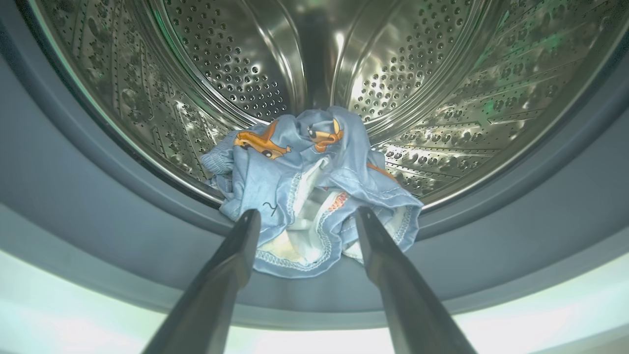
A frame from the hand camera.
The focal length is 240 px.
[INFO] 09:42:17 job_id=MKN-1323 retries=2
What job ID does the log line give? The job ID in the log line is MKN-1323.
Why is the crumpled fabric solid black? It isn't; it's light blue with orange patterns.
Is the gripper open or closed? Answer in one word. Open
Estimate the distance that separates the point at (304,166) and the spot at (524,158). (in metres) Approx. 0.151 m
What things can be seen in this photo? Metal drum, crumpled fabric, grey rim, two gripper fingers
Tell me the distance from the viewpoint to the grey rubber seal at (98,197). (in metres) Approx. 0.109 m
